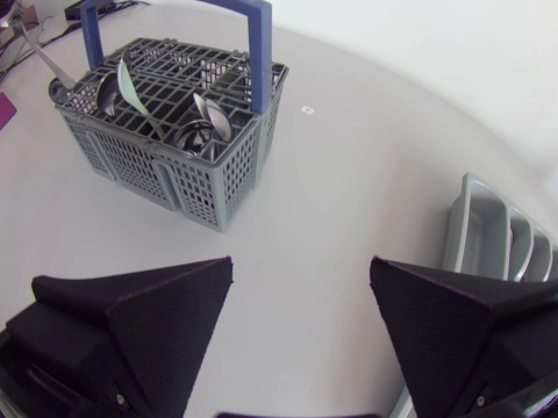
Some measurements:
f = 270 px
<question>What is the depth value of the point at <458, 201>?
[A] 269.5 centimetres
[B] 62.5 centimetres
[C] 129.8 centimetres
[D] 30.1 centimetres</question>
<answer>D</answer>
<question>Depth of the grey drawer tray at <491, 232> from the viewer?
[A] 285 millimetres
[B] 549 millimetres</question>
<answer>A</answer>
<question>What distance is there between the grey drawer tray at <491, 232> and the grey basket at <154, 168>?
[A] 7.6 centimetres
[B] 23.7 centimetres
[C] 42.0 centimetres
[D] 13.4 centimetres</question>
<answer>C</answer>
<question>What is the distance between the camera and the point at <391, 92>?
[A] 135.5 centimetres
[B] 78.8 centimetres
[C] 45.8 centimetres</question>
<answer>C</answer>
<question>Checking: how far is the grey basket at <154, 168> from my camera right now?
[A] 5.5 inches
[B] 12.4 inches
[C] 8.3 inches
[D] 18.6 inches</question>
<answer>C</answer>
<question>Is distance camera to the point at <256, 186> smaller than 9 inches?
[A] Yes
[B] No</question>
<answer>B</answer>
